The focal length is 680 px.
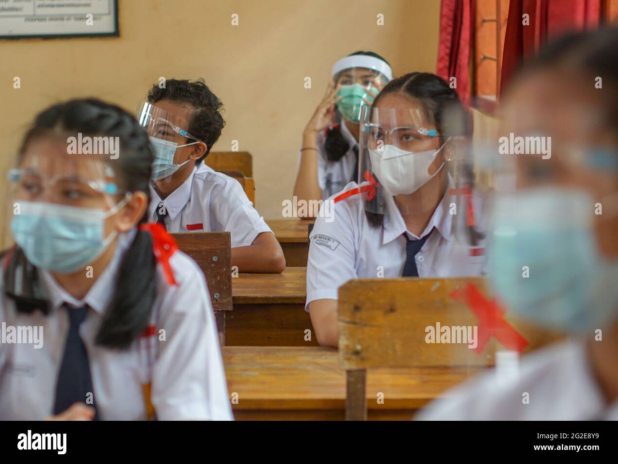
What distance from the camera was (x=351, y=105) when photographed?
353 centimetres

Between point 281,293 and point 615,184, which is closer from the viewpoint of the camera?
point 615,184

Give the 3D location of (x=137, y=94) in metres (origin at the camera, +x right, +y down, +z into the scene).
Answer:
(-1.20, -0.96, 4.74)

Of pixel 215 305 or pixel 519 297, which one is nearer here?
pixel 519 297

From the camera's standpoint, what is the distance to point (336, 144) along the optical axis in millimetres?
3651

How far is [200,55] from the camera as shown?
4.66 meters

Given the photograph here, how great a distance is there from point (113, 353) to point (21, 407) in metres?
0.17

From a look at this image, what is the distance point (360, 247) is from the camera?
75.0 inches

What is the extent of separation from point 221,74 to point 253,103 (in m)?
0.29

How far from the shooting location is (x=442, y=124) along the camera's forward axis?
5.84 feet

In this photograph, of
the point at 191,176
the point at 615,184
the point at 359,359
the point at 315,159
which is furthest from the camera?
the point at 315,159

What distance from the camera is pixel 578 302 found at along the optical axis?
2.04 feet

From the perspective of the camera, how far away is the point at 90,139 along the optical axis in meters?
1.03

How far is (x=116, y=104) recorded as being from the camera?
3.67ft

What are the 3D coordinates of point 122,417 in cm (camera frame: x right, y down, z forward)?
(-29, 29, 106)

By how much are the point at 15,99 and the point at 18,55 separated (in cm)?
31

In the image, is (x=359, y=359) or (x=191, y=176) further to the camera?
(x=191, y=176)

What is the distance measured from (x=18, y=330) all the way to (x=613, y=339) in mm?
862

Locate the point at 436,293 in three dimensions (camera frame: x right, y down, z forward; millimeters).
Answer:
(224, 108, 1189)

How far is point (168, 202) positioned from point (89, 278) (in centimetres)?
138

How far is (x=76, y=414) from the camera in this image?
1.00 m

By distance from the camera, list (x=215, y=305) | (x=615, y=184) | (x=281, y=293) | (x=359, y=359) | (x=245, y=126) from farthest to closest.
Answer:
(x=245, y=126)
(x=281, y=293)
(x=215, y=305)
(x=359, y=359)
(x=615, y=184)

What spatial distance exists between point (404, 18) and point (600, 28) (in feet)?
13.6
